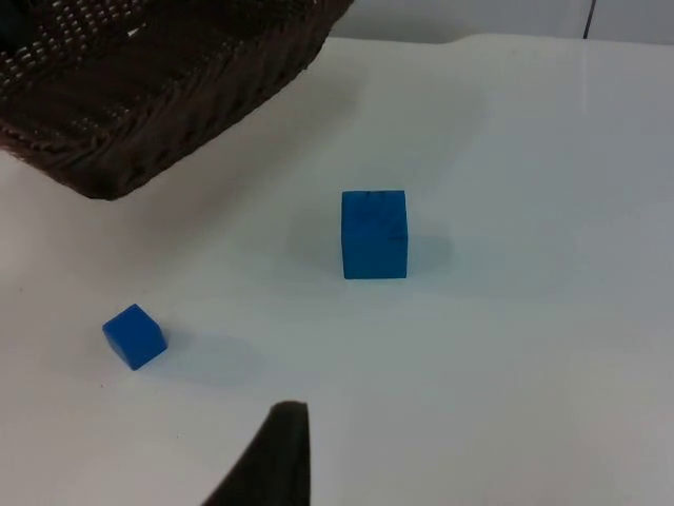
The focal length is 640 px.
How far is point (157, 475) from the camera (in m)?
0.41
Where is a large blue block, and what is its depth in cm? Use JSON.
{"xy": [374, 235], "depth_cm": 46.8}
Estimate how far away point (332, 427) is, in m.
0.42
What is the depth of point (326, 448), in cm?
41.5
